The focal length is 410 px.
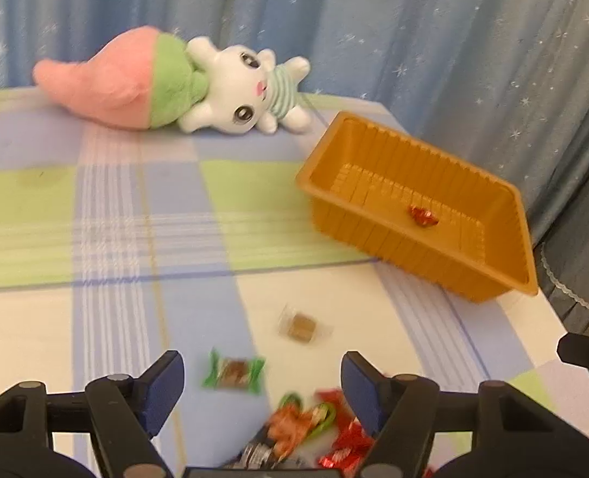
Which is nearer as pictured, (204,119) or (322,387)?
(322,387)

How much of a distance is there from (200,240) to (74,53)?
50.5 cm

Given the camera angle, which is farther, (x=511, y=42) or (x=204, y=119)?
(x=511, y=42)

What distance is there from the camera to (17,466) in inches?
1.95

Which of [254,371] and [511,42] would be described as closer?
[254,371]

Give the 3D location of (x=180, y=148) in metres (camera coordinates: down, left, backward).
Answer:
(-0.117, 0.144, -0.495)

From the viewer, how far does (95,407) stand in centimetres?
7.7

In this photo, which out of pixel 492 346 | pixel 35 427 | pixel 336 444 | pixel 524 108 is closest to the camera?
pixel 35 427

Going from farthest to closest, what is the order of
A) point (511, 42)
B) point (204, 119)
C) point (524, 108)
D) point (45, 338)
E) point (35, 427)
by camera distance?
point (524, 108)
point (511, 42)
point (204, 119)
point (45, 338)
point (35, 427)

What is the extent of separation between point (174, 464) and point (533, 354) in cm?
38.6

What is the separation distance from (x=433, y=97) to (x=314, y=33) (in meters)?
0.39

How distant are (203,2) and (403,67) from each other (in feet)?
1.64

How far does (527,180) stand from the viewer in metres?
1.20

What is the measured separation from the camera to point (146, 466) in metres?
0.06

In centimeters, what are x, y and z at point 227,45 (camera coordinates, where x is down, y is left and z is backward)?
(-35.1, 11.4, -66.6)

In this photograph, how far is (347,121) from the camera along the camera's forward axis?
52.4 cm

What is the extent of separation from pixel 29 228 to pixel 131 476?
37.6cm

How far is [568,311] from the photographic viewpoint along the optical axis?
3.985ft

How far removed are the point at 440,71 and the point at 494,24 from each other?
190mm

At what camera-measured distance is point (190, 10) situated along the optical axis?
0.56 metres

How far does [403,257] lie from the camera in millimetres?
413

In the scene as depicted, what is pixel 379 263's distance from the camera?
0.43m

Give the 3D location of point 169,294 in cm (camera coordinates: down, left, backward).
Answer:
(4.8, 10.8, -33.6)
